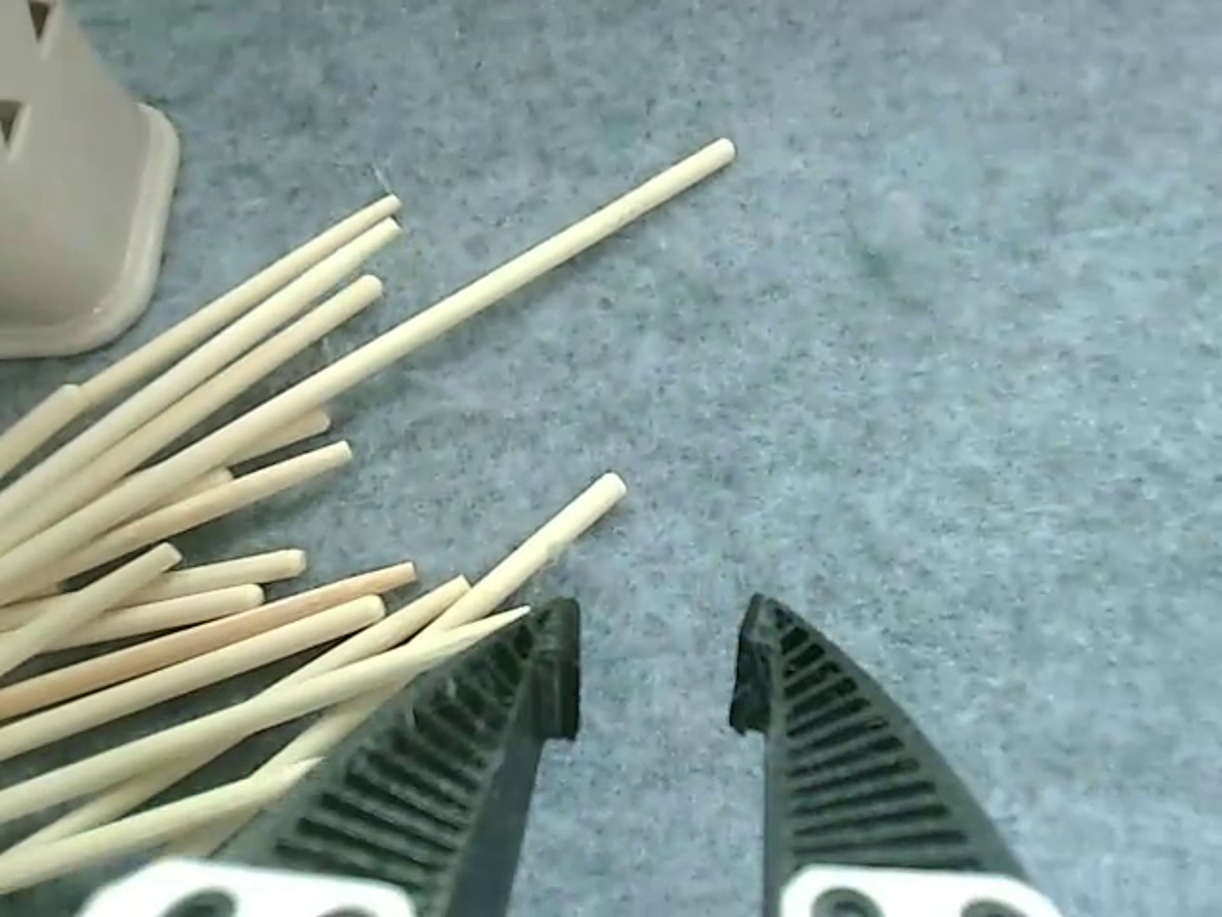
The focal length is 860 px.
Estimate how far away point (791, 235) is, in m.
0.20
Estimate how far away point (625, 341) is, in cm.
18.7
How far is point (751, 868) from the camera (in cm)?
14.6
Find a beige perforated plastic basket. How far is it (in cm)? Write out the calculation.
Position in the image: (86, 153)
Edges: (88, 44), (88, 348)
Size in pixels = 348 − 44 = 304 px
Physical size ≈ 6.4 cm
Depth = focal length × physical size / size in pixels = 860 × 6.4 / 304 = 18.1 cm
